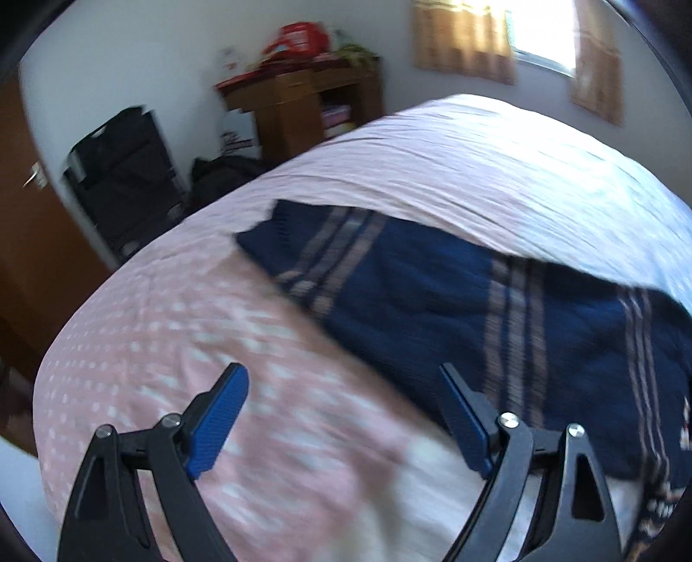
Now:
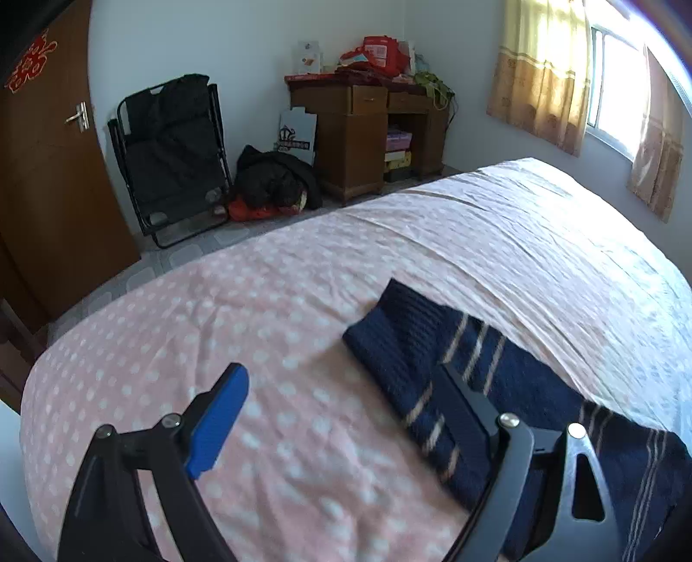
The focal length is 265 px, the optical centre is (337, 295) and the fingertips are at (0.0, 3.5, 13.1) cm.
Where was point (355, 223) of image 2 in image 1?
[264, 180]
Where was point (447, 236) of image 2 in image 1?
[338, 164]
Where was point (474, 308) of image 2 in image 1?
[354, 202]
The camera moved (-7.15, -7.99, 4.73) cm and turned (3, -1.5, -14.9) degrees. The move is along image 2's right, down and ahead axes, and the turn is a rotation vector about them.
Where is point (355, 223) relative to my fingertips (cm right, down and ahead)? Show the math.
Match in image 1: (264, 180)
Lens distortion: too large to triangulate
Estimated depth: about 30.1 cm
Right of the camera: about 2.0 cm
Down from the camera: about -8.4 cm
Offset = (right, down, depth) - fingertips = (2.0, -8.4, 30.1) - (0.0, 3.5, 13.1) = (2.0, -11.9, 17.0) cm
Would the fingertips close on that exact spot? no
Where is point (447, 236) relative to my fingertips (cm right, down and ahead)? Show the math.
Match in image 1: (338, 164)
Lens distortion: too large to triangulate
Estimated depth: about 27.6 cm
Right of the camera: about 12.4 cm
Down from the camera: about -6.6 cm
Offset = (right, down, depth) - fingertips = (12.4, -6.6, 27.6) - (0.0, 3.5, 13.1) = (12.4, -10.1, 14.5) cm
Would the fingertips close on that exact spot? no
